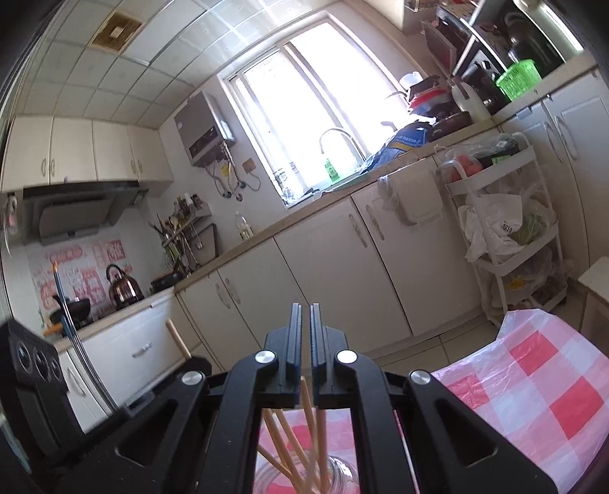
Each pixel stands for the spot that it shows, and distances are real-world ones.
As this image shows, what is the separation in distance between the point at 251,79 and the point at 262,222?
123.8 centimetres

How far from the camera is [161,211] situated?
1.723 m

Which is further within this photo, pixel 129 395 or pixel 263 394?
pixel 129 395

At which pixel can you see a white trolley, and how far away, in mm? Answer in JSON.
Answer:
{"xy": [501, 266], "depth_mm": 525}

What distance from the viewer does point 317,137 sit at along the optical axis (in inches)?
57.33

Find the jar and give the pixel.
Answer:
[343, 471]

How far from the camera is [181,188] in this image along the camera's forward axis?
1.681 meters

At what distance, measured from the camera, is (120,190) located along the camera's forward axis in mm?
1104

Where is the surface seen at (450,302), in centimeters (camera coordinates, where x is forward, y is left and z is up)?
(81.4, -59.0, -19.8)

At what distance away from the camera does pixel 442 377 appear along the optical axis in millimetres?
244

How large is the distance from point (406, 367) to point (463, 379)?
72.8 centimetres

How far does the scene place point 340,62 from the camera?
1.280 metres

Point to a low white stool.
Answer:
(598, 281)

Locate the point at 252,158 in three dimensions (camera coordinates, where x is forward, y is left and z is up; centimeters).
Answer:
(149.5, 36.8, 66.2)

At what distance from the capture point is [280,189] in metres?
1.528

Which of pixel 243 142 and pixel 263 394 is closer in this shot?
pixel 263 394

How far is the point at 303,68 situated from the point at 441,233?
1536 millimetres

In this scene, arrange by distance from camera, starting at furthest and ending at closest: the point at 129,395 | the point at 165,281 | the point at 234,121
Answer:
the point at 234,121, the point at 165,281, the point at 129,395

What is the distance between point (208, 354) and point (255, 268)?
677 millimetres

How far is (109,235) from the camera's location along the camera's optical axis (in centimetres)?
133.4
